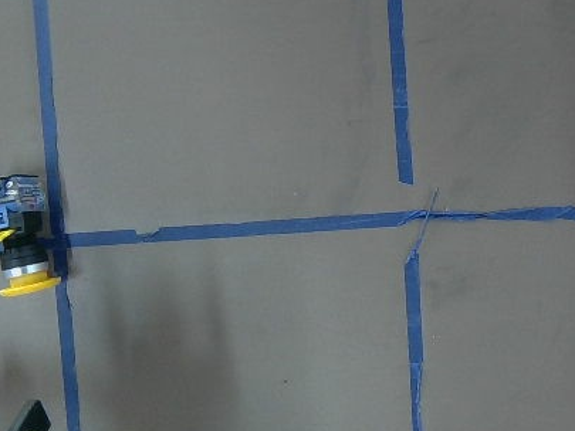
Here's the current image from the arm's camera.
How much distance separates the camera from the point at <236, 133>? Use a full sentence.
The camera's distance to the point at <236, 133> comes out to 455 millimetres.
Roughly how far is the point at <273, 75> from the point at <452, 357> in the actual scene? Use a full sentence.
The segment joining the point at <273, 75> and the point at <452, 357> has a length of 229 millimetres.
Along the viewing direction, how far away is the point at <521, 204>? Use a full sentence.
In camera coordinates, the point at <521, 204> has a depth of 437 millimetres.
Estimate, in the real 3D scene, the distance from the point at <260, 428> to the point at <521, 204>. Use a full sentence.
Measured point to point, the point at <260, 428> and the point at <521, 204> are 238 millimetres apart.
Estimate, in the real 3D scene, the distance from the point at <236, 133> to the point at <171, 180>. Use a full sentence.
Going straight from the point at <236, 133> to the point at <171, 180> covers 55 millimetres.
